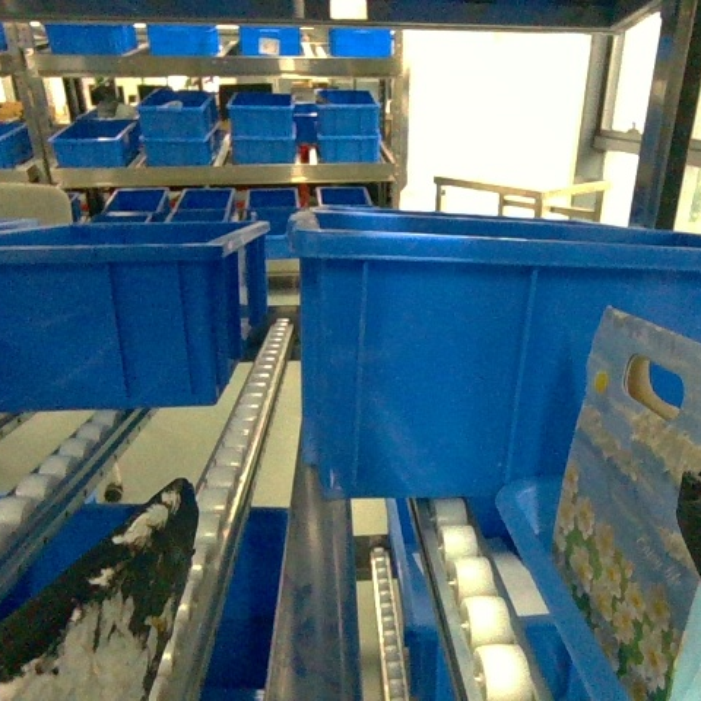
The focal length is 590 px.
Align with the conveyor rollers at <475, 615>: left or right? right
In the direction the fingers point, how far is the conveyor rollers at <475, 615> ahead of the jaws? A rough figure will do. 13 centimetres
